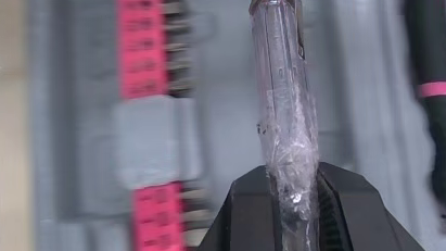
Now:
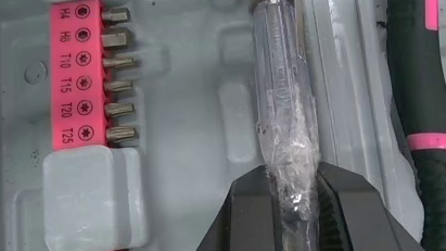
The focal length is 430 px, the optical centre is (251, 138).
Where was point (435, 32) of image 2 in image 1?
[444, 0]
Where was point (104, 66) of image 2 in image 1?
[164, 30]
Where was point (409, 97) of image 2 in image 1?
[422, 53]
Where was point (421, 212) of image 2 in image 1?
[432, 148]
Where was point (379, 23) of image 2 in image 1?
out of view
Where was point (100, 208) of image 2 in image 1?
[163, 145]
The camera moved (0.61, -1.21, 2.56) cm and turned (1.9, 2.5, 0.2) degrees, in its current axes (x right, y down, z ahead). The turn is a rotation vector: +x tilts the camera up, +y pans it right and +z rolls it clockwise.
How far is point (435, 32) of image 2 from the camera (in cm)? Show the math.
In image 1: (444, 0)
Lens distortion: small
With the camera's turn undone = (444, 0) rotated by (-1.9, -2.5, -0.2) degrees = (420, 17)
Parallax in x = 420 - 435 = -15 px
Pixels from centre = 420 - 251 = 169 px
Depth = (focal length * move right - pixels from centre * move ahead) / parallax = (430 * 0.61 - 169 * 2.56) / (-15) = (262.3 - 432.64) / (-15) = -170.34 / (-15) = 11.4 cm
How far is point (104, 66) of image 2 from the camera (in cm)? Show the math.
In image 1: (164, 30)
Lens distortion: small
With the camera's turn undone = (164, 30) rotated by (-1.9, -2.5, -0.2) degrees = (145, 44)
Parallax in x = 145 - 104 = 41 px
Pixels from centre = 145 - 251 = -106 px
Depth = (focal length * move right - pixels from centre * move ahead) / parallax = (430 * 0.61 - (-106) * 2.56) / 41 = (262.3 - (-271.36)) / 41 = 533.66 / 41 = 13.0 cm
